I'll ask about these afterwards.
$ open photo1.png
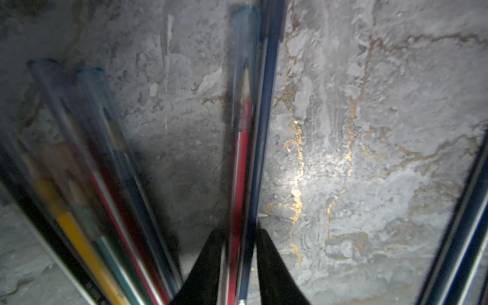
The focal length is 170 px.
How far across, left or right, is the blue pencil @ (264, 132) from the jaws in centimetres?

right 1.1

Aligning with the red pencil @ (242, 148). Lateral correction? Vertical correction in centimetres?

right 0.1, up 5.0

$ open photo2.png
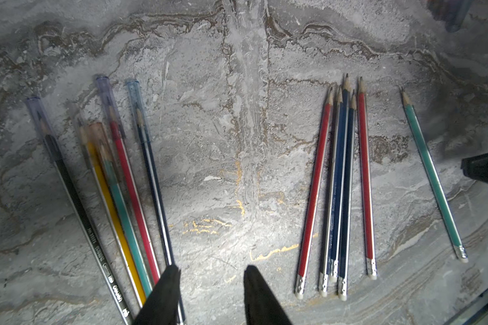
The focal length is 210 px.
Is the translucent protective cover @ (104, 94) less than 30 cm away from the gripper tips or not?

Yes.

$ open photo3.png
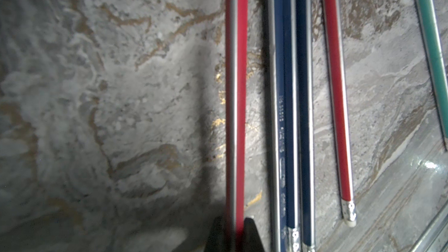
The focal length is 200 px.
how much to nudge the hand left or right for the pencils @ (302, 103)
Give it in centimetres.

right 3.2

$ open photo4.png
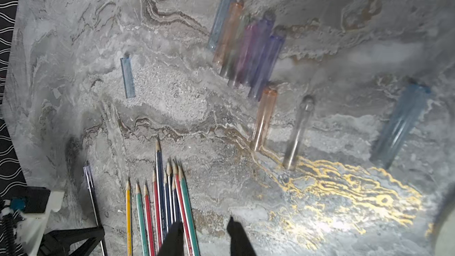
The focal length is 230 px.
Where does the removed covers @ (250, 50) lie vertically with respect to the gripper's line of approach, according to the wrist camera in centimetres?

up 4.6

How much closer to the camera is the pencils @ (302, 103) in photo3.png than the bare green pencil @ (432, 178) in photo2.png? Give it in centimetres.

12.0

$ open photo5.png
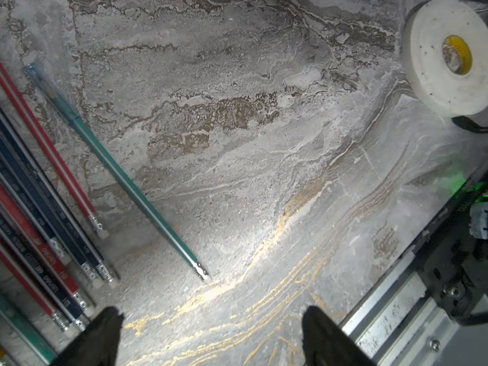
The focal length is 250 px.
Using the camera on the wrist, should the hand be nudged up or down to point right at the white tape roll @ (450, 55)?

up

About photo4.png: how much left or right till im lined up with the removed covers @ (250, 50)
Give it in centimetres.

right 3.0

